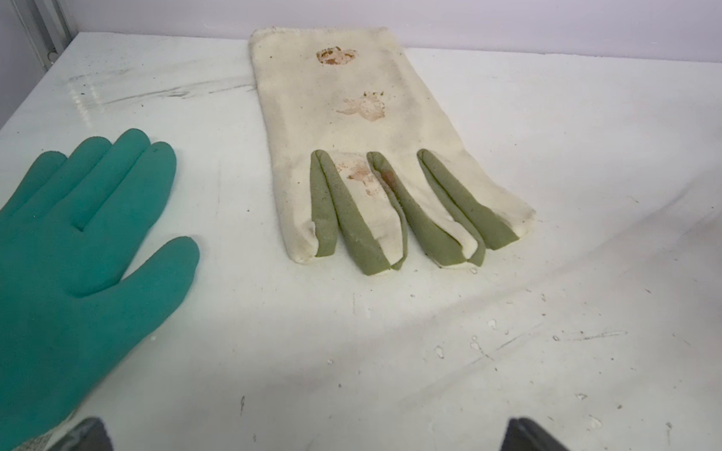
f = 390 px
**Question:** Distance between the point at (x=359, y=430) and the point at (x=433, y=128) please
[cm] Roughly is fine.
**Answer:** 20

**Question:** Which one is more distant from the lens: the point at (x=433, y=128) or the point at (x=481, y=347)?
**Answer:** point at (x=433, y=128)

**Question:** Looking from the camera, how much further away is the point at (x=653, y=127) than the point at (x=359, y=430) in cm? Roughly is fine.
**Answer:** 17

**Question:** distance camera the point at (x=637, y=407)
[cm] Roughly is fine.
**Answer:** 20

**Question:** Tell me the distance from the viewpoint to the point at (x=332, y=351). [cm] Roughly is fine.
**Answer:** 19

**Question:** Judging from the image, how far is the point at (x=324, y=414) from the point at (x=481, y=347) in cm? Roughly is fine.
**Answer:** 8

